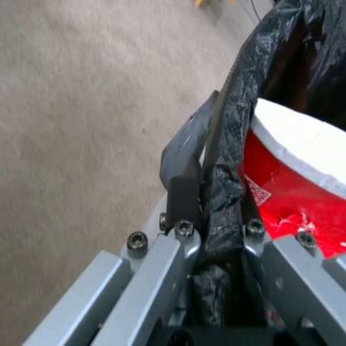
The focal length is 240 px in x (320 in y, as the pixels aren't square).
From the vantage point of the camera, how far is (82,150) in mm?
553

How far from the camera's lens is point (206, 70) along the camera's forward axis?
42.53 inches

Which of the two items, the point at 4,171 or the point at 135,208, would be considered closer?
the point at 4,171

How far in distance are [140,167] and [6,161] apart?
29.4cm

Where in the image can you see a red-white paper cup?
(336,192)

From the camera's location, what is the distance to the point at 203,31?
4.005 ft

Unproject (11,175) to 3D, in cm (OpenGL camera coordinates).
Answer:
(-30.3, -0.4, -44.8)

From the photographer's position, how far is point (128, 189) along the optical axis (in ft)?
1.939

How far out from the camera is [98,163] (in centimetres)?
56.7

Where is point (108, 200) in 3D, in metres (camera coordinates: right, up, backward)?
(-0.148, -0.048, -0.548)

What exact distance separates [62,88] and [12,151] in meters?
0.177

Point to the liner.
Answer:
(336, 57)

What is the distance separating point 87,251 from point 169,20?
2.826 feet

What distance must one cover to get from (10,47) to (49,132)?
0.178 meters

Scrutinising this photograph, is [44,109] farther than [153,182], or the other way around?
[153,182]

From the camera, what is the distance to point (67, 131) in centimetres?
55.1

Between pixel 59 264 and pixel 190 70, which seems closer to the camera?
pixel 59 264

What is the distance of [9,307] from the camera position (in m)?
0.380

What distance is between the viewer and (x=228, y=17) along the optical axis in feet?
5.201
